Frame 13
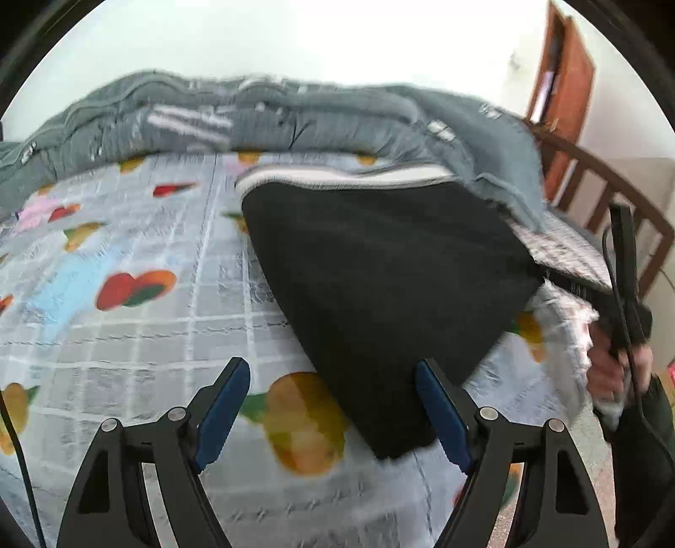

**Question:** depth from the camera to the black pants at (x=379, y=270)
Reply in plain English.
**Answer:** Close to 0.174 m.

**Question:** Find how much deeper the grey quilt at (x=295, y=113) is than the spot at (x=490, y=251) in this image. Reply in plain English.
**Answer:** 0.173 m.

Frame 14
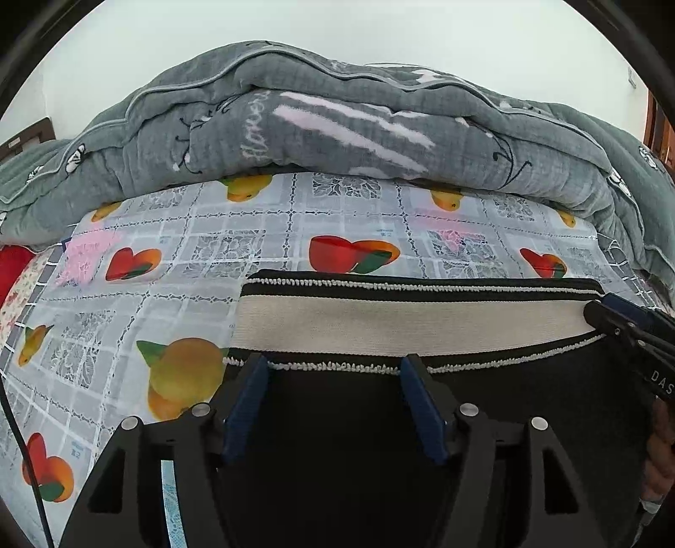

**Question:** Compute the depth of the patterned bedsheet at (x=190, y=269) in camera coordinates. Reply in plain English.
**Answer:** 0.217 m, roughly.

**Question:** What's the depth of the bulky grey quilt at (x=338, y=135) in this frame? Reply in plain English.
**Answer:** Close to 0.235 m.

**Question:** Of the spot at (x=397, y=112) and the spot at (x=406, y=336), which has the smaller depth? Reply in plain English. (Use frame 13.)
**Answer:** Pretty sure it's the spot at (x=406, y=336).

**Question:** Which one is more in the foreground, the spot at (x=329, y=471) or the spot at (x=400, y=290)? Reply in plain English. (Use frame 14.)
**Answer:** The spot at (x=329, y=471), by the look of it.

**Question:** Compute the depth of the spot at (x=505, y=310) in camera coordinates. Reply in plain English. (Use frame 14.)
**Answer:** Roughly 0.129 m.

